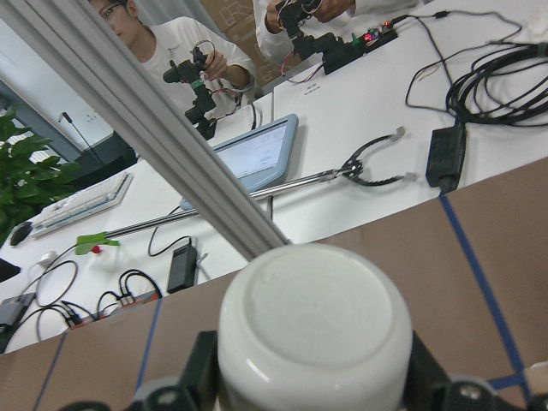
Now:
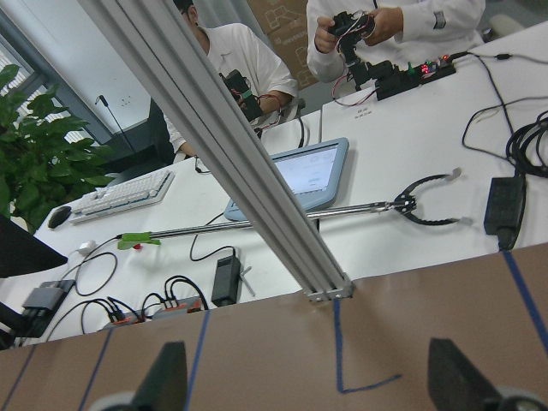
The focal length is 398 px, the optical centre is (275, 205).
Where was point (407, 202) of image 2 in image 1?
[354, 167]
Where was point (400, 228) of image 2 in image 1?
[349, 193]
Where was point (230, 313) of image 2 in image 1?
[182, 298]
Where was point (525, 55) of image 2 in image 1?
[461, 10]
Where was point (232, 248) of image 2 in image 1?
[188, 238]
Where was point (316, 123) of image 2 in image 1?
[268, 105]
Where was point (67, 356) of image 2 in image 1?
[23, 367]
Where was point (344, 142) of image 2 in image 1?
[293, 118]
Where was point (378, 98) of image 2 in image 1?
[326, 72]
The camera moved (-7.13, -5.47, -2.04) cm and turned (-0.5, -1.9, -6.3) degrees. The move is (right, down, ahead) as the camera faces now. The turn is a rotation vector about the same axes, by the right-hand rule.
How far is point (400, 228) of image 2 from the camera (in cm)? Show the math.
In image 1: (349, 193)
Lens distortion: small
Without the rotation = (349, 193) rotated by (0.5, 1.9, 6.3) degrees = (364, 198)
Shift in x = 364 − 400 = -36 px
Pixels from centre = 364 − 275 = 89 px
Depth = (focal length × move right − pixels from centre × move ahead) ÷ shift = (398 × (-7.13) − 89 × (-2.04)) ÷ (-36) = (-2837.74 − (-181.56)) ÷ (-36) = -2656.18 ÷ (-36) = 73.8 cm
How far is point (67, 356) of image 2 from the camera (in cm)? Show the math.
In image 1: (23, 367)
Lens distortion: small
Without the rotation = (23, 367) rotated by (0.5, 1.9, 6.3) degrees = (26, 332)
Shift in x = 26 − 67 = -41 px
Pixels from centre = 26 − 275 = -249 px
Depth = (focal length × move right − pixels from centre × move ahead) ÷ shift = (398 × (-7.13) − (-249) × (-2.04)) ÷ (-41) = (-2837.74 − 507.96) ÷ (-41) = -3345.7 ÷ (-41) = 81.6 cm
